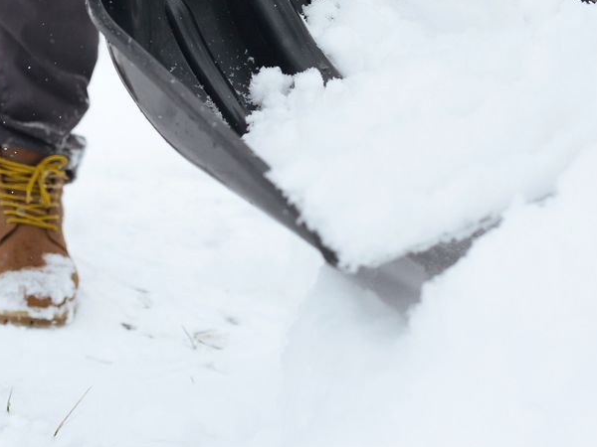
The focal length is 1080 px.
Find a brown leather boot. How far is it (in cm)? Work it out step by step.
Pixel: (28, 238)
Edge pixels: (19, 148), (37, 325)
Size in pixels = √((37 - 19)² + (325 - 148)²) = 178 px
Real size ≈ 27.7 cm
Distance from the camera = focal length × real size / size in pixels = 1080 × 27.7 / 178 = 168.1 cm
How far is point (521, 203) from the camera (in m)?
1.05
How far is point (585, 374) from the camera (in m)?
0.96
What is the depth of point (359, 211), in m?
1.07
